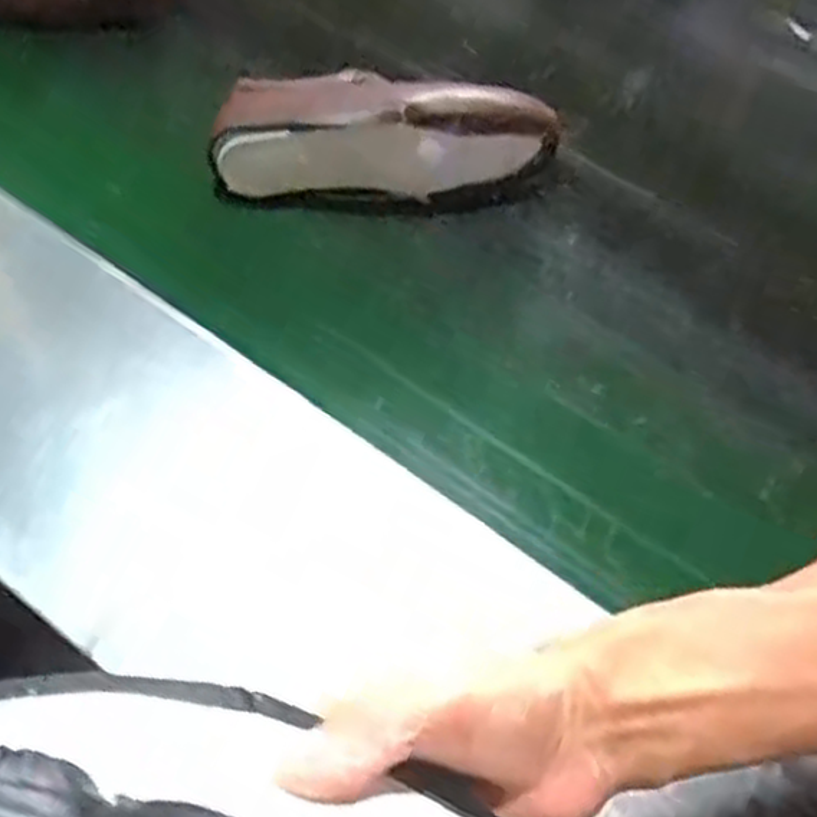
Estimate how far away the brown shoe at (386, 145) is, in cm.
82.8
